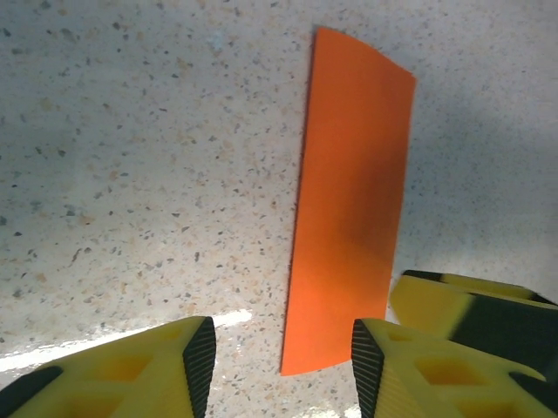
**Question:** distance from camera to the speckled table seen at column 132, row 174 (centimetres)? Answer in a sentence.
**Answer:** I'd say 13.5cm.

**Question:** What is the distance between the camera and point column 99, row 228 (centimetres)? Tell me briefly.
**Answer:** Estimated at 13.0cm.

**Question:** Which one is more distant from the lens: point column 446, row 81 or point column 467, row 246? Answer in a sentence.
**Answer:** Point column 467, row 246 is deeper.

**Question:** Seen from the camera, which is farther off, point column 322, row 28 or point column 530, row 338? Answer in a sentence.
**Answer:** The more distant is point column 322, row 28.

**Question:** Figure out whether point column 418, row 355 or point column 248, row 139 is nearer the camera. Tell me briefly.
**Answer:** Point column 418, row 355.

**Question:** Between the speckled table seen at column 132, row 174 and point column 418, row 355, how far is it (centimetres)? Answer in a sentence.
**Answer:** I'd say 11.8cm.

**Question:** how far is point column 446, row 81 from point column 248, row 139 in real life
Measure in centimetres. Tell me briefly.
**Answer:** approx 18.5cm

